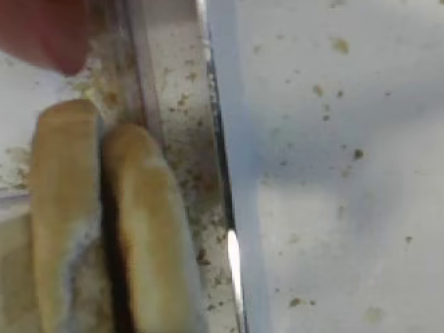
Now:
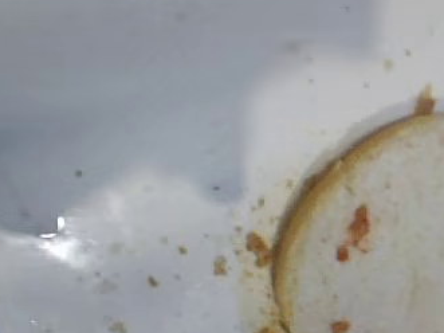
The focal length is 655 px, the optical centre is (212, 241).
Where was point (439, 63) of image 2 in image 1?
out of view
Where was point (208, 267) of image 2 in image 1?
out of view
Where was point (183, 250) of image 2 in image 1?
out of view
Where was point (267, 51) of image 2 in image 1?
out of view
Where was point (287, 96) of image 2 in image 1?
out of view
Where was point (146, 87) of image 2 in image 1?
out of view
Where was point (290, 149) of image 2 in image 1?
out of view
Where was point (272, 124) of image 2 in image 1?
out of view
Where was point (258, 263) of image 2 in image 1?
out of view
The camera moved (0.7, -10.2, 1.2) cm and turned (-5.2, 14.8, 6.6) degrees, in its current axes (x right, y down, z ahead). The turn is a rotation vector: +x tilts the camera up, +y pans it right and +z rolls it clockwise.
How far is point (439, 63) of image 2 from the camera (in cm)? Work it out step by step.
In image 1: out of view, so can't triangulate
Depth ≈ 18.3 cm
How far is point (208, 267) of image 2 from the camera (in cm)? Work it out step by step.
In image 1: out of view, so can't triangulate
Depth ≈ 18.5 cm
